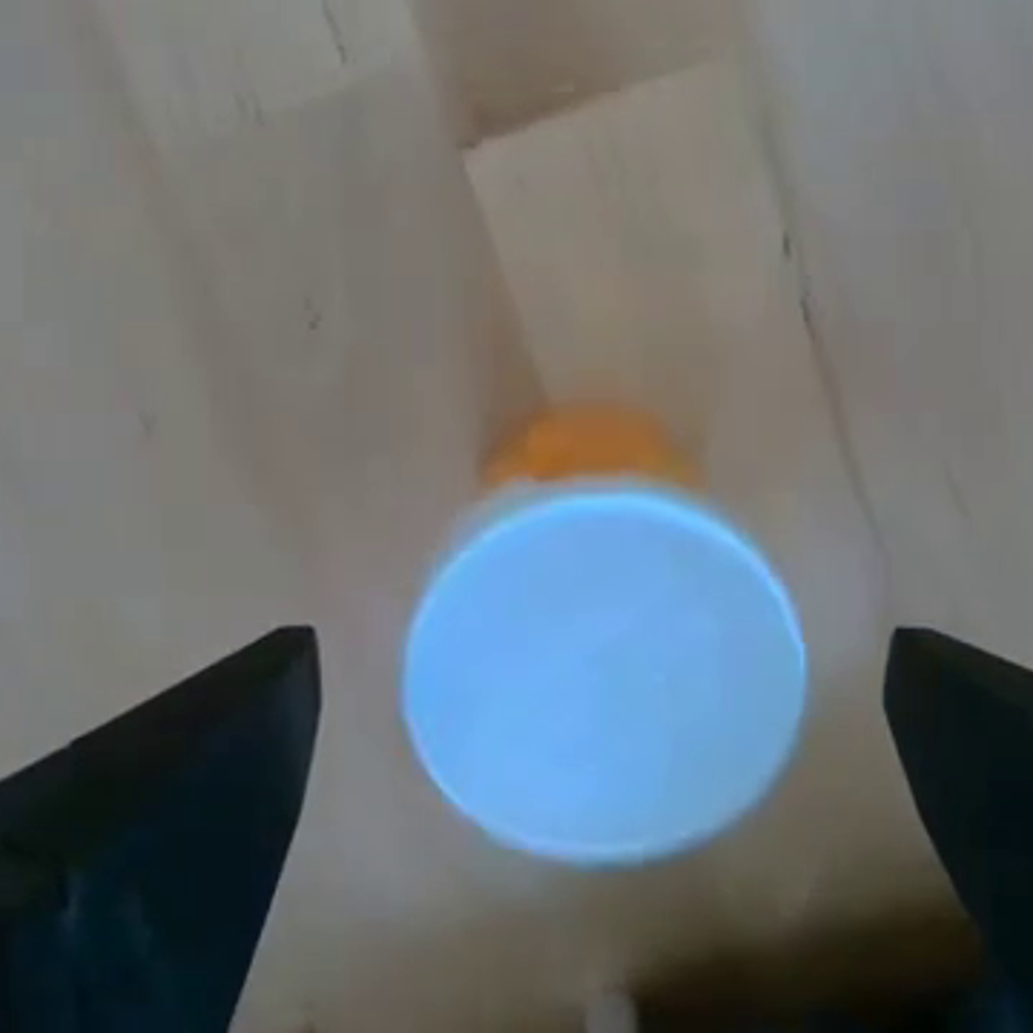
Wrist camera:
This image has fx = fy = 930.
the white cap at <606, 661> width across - 4.5 centimetres
